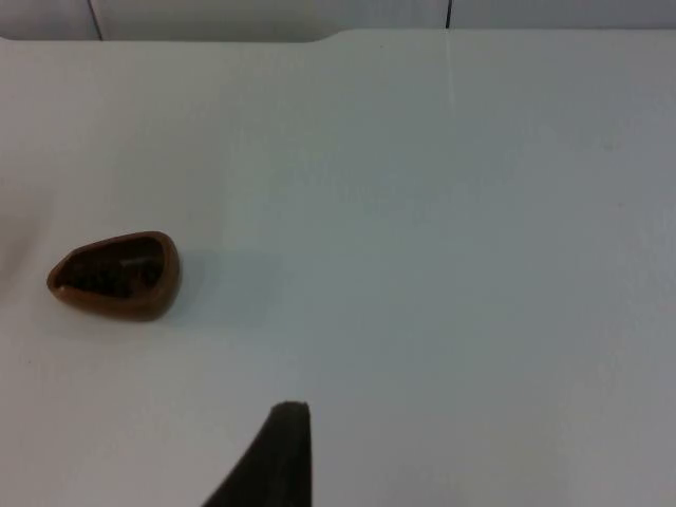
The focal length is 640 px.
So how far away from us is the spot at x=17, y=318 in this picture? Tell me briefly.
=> From the lens, the spot at x=17, y=318 is about 477mm away.
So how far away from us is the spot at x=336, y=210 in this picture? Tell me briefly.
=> From the lens, the spot at x=336, y=210 is about 542mm away.
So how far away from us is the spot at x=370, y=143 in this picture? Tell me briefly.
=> From the lens, the spot at x=370, y=143 is about 598mm away.
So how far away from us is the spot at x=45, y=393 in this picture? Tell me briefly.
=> From the lens, the spot at x=45, y=393 is about 436mm away.
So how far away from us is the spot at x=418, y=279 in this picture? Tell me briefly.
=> From the lens, the spot at x=418, y=279 is about 492mm away.
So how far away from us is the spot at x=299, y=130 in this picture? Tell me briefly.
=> From the lens, the spot at x=299, y=130 is about 613mm away.
